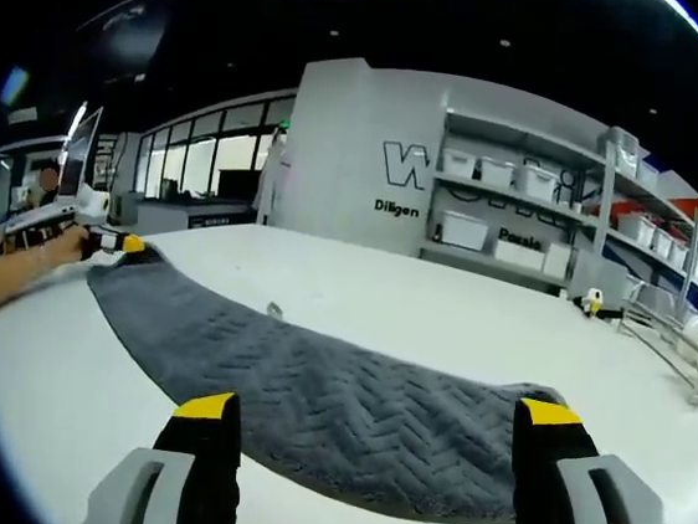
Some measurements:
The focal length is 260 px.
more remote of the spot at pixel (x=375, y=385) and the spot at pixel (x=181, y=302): The spot at pixel (x=181, y=302)
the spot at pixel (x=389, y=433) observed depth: 16.4 centimetres
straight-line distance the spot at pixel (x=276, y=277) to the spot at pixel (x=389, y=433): 39.6 centimetres
